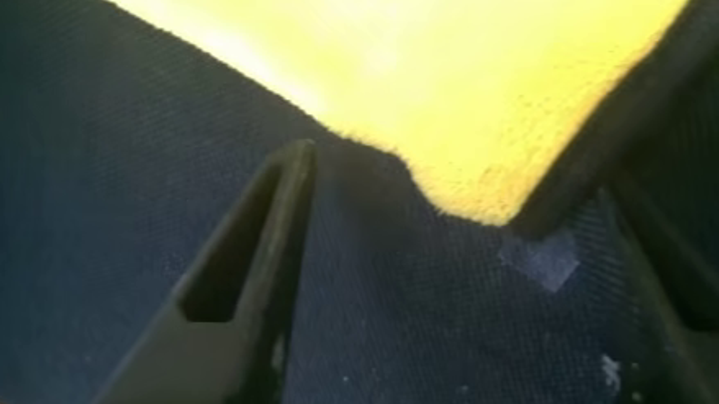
Question: How far back from the lens is the yellow towel seen at (413, 18)? I need it in centimetres. Roughly is fine. Answer in a sentence.
Answer: Looking through the camera, the yellow towel seen at (413, 18) is about 11 centimeters away.

Question: Which one's nearer, point (17, 262) or point (637, 33)? Answer in a sentence.
Answer: For point (17, 262) versus point (637, 33), closer to the camera is point (637, 33).

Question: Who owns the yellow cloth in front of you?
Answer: I can't tell from the photo who owns it.

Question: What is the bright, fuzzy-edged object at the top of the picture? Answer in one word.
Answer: Towel

Question: camera distance: point (538, 94) less than point (447, 344)? Reply YES or NO.
Answer: YES.

Question: Judging by depth only, is point (315, 113) nearer to the viewer than point (151, 275)? Reply YES or NO.
Answer: YES.

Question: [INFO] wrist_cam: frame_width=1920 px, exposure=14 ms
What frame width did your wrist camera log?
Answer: The logged frame width is 1920 px.

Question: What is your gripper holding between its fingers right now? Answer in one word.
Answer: Nothing

